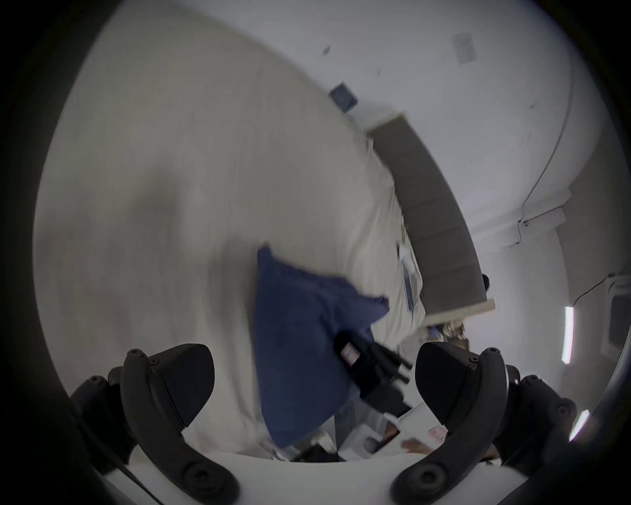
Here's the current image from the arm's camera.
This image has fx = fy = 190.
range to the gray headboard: 66 centimeters
